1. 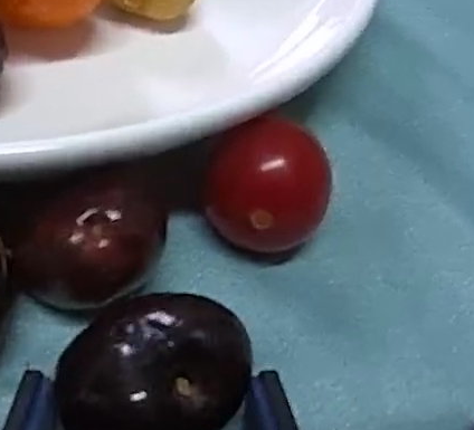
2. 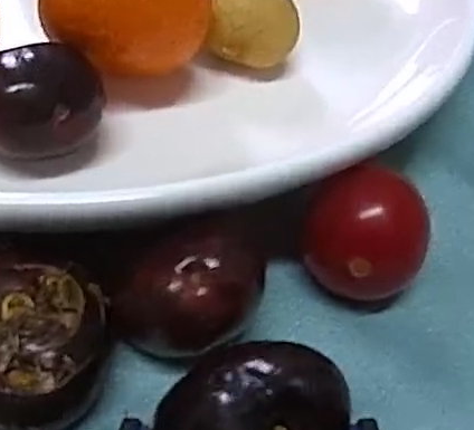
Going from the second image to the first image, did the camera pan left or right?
Right.

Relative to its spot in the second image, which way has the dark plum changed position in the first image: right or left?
Left.

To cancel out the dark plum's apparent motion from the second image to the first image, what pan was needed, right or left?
Left.

